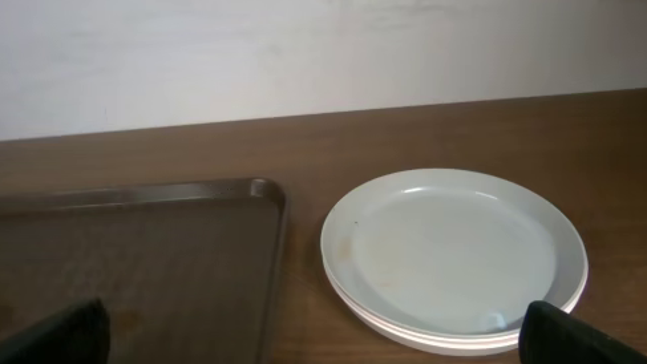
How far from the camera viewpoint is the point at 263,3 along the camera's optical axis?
1.768 feet

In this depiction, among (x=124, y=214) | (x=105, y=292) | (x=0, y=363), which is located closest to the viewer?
(x=0, y=363)

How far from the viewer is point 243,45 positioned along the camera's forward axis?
56.8 cm

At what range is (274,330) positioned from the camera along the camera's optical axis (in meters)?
0.302

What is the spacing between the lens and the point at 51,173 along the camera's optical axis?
0.538 metres

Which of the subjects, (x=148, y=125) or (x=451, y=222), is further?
(x=148, y=125)

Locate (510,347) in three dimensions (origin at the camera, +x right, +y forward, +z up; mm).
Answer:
(110, 259, -97)

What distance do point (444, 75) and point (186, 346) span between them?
1.540ft

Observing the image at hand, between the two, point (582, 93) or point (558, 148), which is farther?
point (582, 93)

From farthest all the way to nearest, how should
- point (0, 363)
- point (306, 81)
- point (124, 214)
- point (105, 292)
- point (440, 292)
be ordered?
point (306, 81), point (124, 214), point (105, 292), point (440, 292), point (0, 363)

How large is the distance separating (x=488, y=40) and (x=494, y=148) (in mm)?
168

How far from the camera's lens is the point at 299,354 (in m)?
0.284

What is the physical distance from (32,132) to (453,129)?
2.020ft

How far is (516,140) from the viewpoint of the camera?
50.0cm

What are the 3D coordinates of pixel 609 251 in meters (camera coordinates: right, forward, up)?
(0.220, 0.337, -0.053)

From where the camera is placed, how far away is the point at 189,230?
40.7 cm

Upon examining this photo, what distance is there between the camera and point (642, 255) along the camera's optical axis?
0.332 m

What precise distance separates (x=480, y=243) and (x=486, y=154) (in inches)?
6.52

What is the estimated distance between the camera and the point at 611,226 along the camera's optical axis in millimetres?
362

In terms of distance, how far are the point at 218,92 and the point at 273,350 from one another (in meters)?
0.412

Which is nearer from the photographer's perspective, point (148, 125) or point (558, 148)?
point (558, 148)

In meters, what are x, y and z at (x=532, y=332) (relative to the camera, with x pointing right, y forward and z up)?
(0.044, 0.093, -0.032)

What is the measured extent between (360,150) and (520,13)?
275mm
